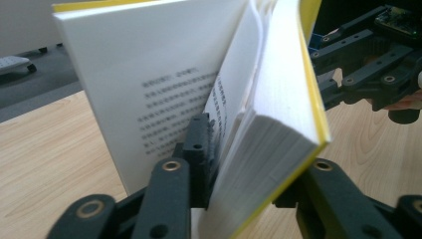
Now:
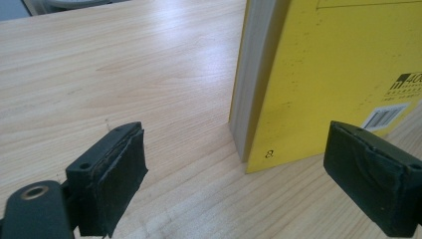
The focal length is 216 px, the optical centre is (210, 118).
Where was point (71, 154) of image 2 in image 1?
out of view
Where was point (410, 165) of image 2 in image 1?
on the gripper
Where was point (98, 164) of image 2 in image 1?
on the gripper
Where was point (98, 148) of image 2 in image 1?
on the gripper
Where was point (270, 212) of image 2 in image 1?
out of view
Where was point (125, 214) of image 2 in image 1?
out of view
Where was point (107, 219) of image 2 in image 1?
on the gripper
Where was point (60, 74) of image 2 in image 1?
out of view
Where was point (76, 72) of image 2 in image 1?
out of view
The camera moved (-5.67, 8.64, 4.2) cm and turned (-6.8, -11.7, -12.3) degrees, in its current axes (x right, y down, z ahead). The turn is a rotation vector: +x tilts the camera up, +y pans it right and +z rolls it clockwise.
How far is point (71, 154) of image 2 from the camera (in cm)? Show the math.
Match in image 1: out of view, so can't triangulate
Depth by eye ≈ 17.0 cm
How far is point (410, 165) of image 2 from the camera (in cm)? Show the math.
Match in image 1: it moves with the camera, so can't triangulate
Depth by eye ≈ 6.0 cm
